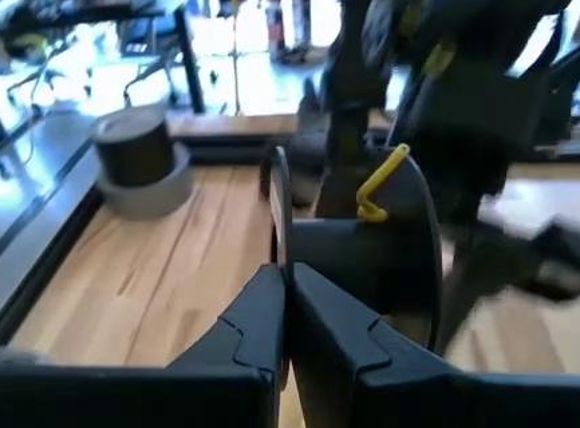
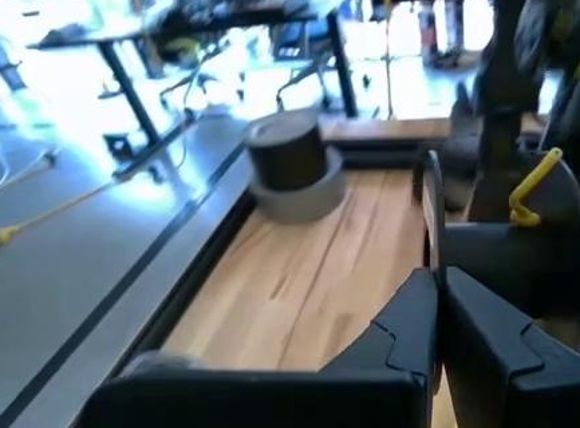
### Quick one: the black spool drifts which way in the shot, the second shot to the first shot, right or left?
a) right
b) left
b

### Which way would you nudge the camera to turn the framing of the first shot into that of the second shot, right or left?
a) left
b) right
a

